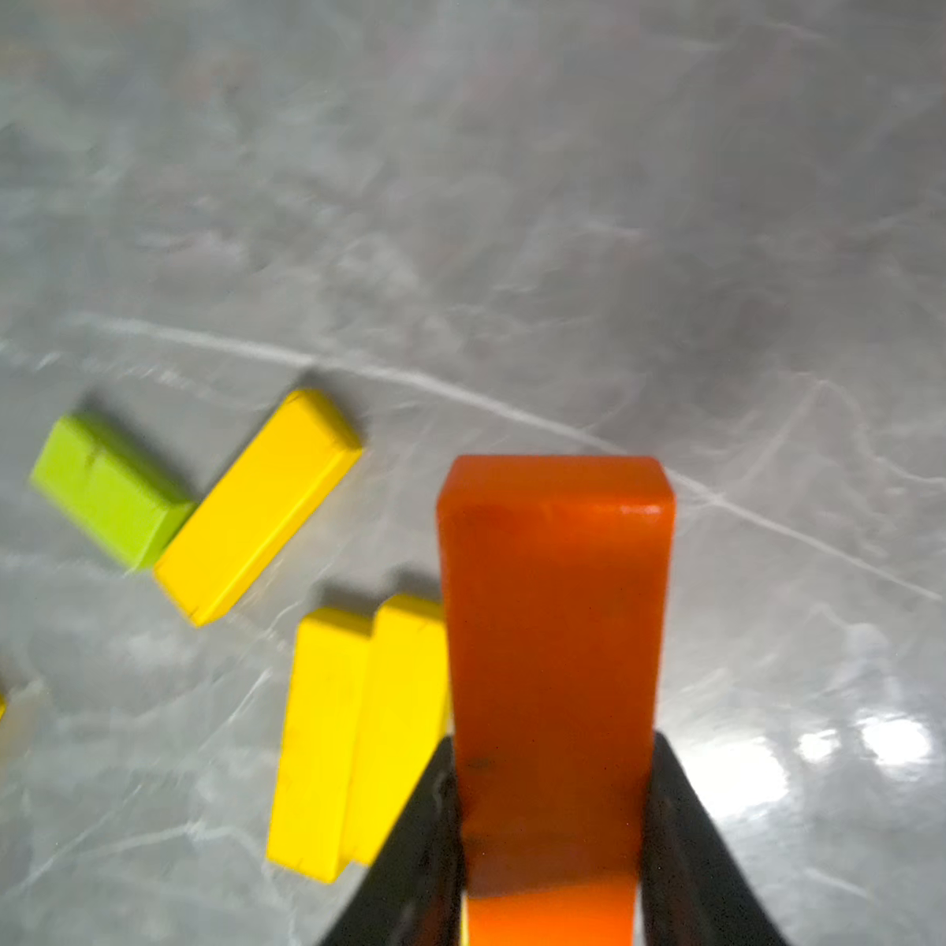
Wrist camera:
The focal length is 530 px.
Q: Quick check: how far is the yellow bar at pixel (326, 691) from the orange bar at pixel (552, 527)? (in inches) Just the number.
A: 6.8
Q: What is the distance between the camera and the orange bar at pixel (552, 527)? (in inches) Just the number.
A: 2.6
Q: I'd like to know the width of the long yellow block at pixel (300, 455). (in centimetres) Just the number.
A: 3.3
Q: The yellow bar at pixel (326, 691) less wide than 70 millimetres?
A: Yes
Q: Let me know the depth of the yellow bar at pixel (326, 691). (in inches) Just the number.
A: 7.8
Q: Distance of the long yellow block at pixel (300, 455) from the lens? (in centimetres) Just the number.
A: 19.4
